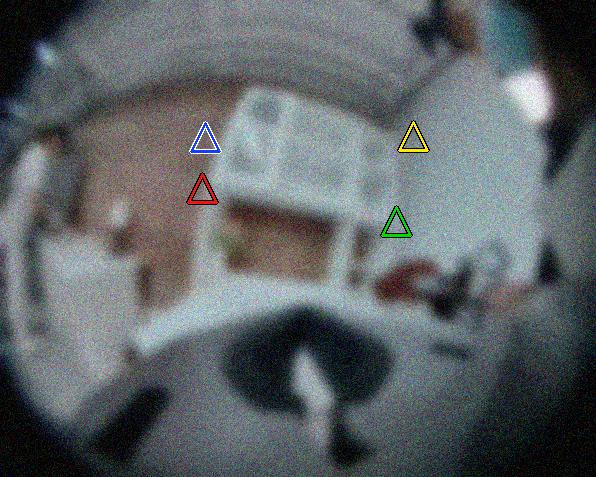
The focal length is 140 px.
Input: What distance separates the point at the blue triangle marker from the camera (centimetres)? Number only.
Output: 81.9
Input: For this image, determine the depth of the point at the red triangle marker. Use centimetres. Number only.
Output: 82.2
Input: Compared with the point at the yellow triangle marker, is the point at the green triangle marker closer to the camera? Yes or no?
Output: yes
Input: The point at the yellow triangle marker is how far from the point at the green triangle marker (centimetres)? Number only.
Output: 97.1
